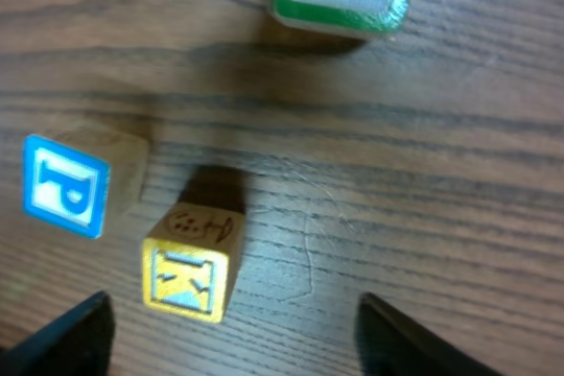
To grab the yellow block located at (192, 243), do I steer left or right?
left
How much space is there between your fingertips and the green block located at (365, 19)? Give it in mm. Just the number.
81
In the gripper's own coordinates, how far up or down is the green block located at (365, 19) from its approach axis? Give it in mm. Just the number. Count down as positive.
-74
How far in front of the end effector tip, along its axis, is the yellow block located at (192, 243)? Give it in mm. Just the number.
21
